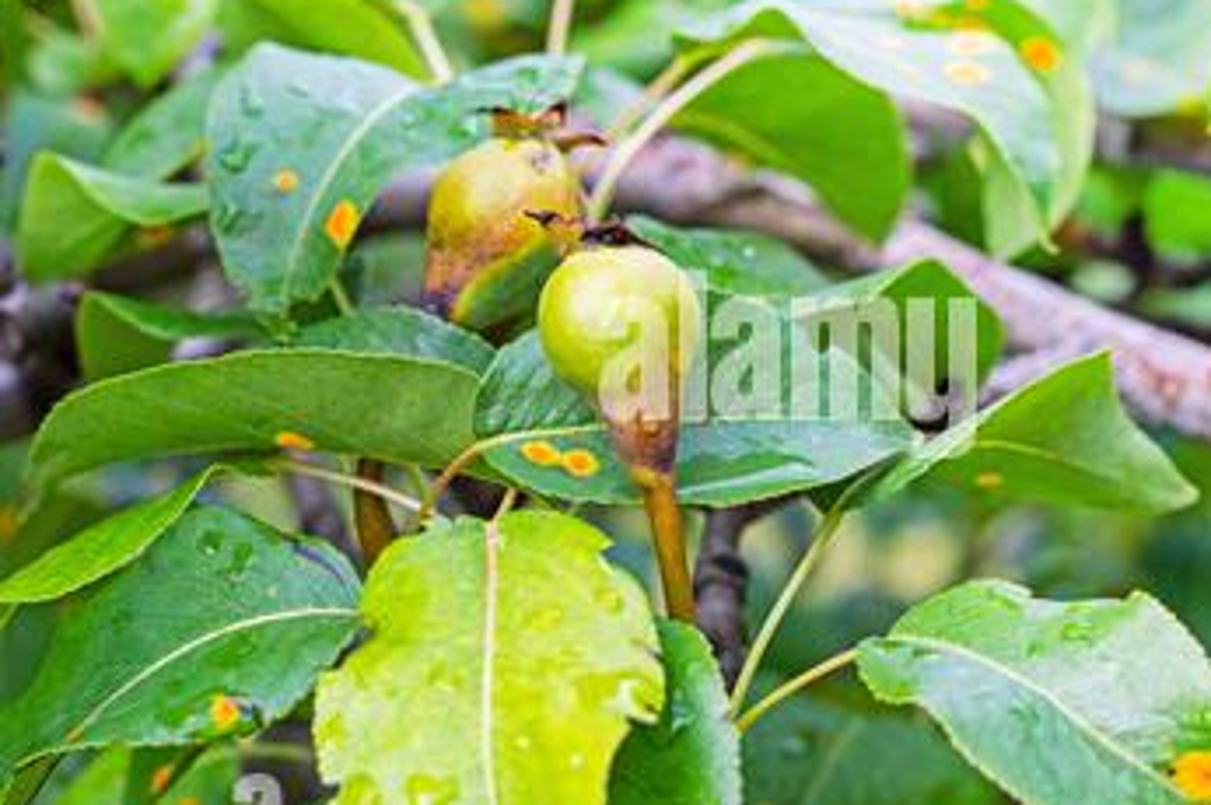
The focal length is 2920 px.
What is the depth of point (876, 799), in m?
0.513
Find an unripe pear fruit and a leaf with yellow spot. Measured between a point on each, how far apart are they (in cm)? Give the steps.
Unripe pear fruit: pixel (631, 376), depth ~ 36.1 cm
Leaf with yellow spot: pixel (950, 78), depth ~ 43.4 cm
Gap in the image plane ~ 6.3 cm
Depth gap = 43.4 - 36.1 = 7.3 cm
Total distance = sqrt(gap in the image plane**2 + depth gap**2) = sqrt(6.3**2 + 7.3**2) = 9.6 cm
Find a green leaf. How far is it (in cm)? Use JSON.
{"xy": [264, 411], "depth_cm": 37.7}
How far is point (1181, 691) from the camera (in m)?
0.355
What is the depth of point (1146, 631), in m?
0.362
